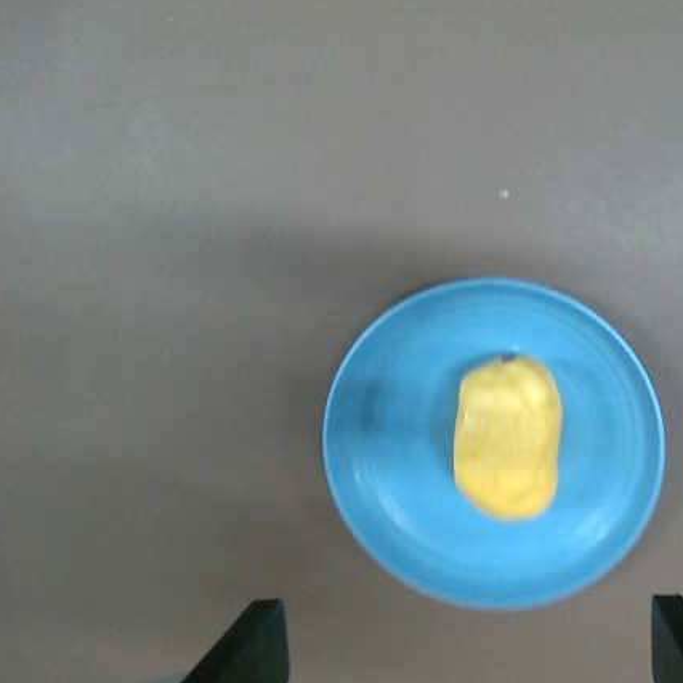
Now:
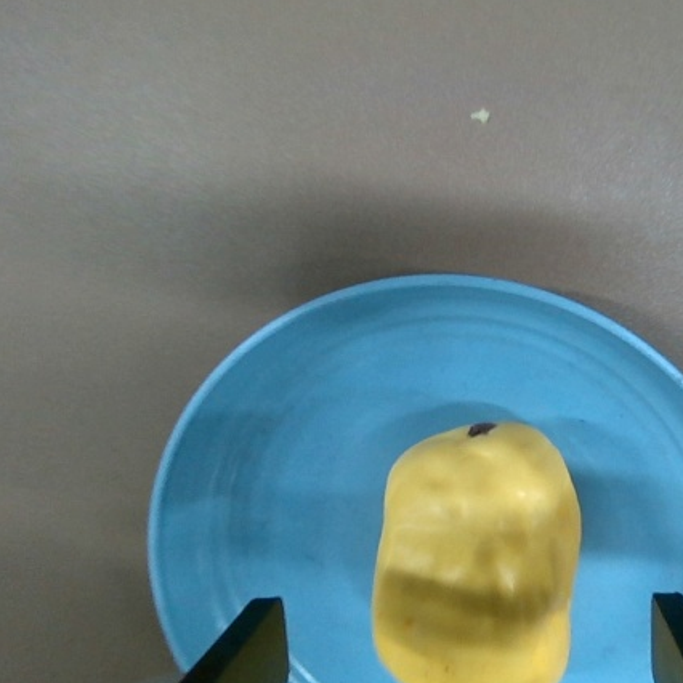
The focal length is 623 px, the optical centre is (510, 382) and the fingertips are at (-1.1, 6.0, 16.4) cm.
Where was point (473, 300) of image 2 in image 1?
[502, 293]
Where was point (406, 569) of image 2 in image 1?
[473, 429]
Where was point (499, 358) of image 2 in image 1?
[516, 323]
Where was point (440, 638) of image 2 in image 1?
[490, 465]
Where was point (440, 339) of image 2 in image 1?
[483, 314]
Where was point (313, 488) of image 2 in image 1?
[412, 400]
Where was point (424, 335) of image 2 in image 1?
[474, 313]
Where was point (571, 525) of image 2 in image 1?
[557, 407]
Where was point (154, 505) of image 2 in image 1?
[327, 410]
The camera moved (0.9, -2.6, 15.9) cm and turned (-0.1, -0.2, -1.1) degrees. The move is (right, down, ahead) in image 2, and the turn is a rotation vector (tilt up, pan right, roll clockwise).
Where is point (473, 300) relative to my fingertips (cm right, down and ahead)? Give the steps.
In image 1: (502, 293)
Lens distortion: small
Corrected for the turn = (502, 293) rotated by (0.1, 0.2, 1.1) degrees = (506, 292)
Parallax in x = 506 − 473 = 33 px
Pixels from centre = 506 − 510 = -4 px
Depth = (focal length × move right − pixels from centre × move ahead) / parallax = (623 × 0.9 − (-4) × 15.9) / 33 = (560.7 − (-63.6)) / 33 = 624.3 / 33 = 18.9 cm
Right of the camera = (x − centre x) × depth / focal length = (473 − 510) × 18.9 / 623 = -1.1 cm
Down from the camera = (y − centre y) × depth / focal length = (300 − 382) × 18.9 / 623 = -2.5 cm
From the fingertips = (right, down, depth) − fingertips = (-1.1, -2.5, 18.9) − (-1.1, 6.0, 16.4) = (0.0, -8.5, 2.5) cm
Between the fingers? no
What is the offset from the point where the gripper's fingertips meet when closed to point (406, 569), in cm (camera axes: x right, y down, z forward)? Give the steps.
In image 1: (473, 429)
Lens distortion: small
Corrected for the turn = (473, 429) rotated by (0.1, 0.2, 1.1) degrees = (474, 427)
Parallax in y = 427 − 569 = -142 px
Pixels from centre = 427 − 382 = 45 px
Depth = (focal length × move down − pixels from centre × move ahead) / parallax = (623 × (-2.6) − 45 × 15.9) / (-142) = (-1619.8 − 715.5) / (-142) = -2335.3 / (-142) = 16.4 cm
Right of the camera = (x − centre x) × depth / focal length = (406 − 510) × 16.4 / 623 = -2.7 cm
Down from the camera = (y − centre y) × depth / focal length = (569 − 382) × 16.4 / 623 = 4.9 cm
From the fingertips = (right, down, depth) − fingertips = (-2.7, 4.9, 16.4) − (-1.1, 6.0, 16.4) = (-1.6, -1.1, 0.0) cm
Between the fingers? yes
